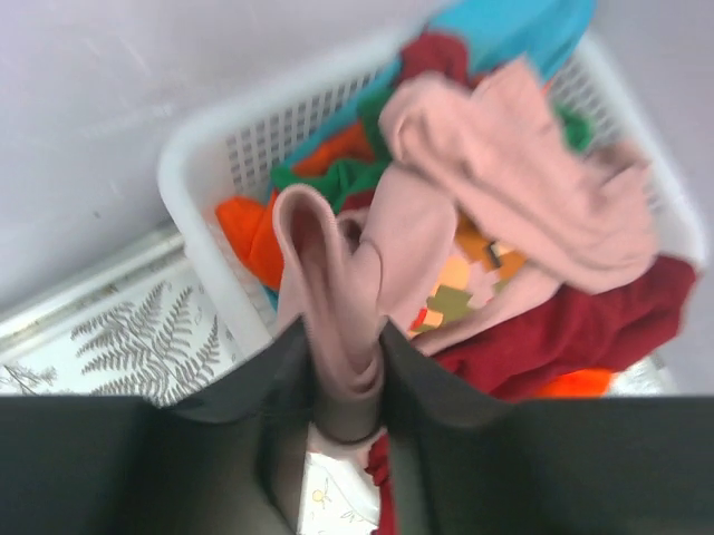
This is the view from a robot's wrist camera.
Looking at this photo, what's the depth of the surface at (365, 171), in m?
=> 0.311 metres
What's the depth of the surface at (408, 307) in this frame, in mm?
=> 193 millimetres
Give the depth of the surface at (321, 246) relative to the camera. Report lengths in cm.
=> 13.9 centimetres
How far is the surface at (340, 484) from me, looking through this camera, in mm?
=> 239 millimetres
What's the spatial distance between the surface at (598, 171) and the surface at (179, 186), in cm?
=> 28.3 centimetres
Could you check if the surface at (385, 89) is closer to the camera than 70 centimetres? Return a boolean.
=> True
